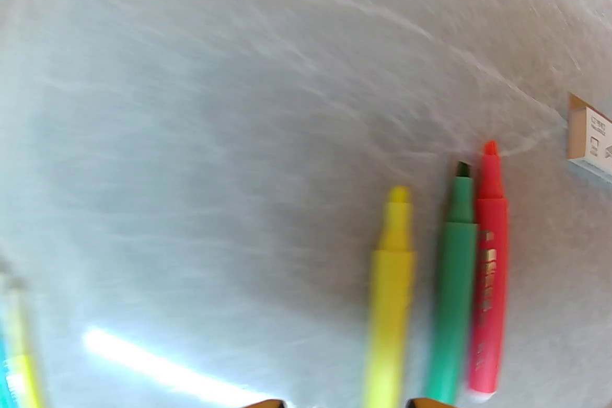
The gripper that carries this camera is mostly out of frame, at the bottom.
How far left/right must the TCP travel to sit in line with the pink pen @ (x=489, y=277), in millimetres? right: 63
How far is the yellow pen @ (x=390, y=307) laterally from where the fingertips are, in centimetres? right: 1.8
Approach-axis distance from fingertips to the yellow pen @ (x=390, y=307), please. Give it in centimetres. 4.8
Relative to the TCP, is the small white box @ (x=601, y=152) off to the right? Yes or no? Yes
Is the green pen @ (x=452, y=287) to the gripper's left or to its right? right
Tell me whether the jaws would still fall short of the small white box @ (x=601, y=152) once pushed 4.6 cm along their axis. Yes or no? Yes
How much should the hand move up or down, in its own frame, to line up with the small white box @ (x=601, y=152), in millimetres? up: 56
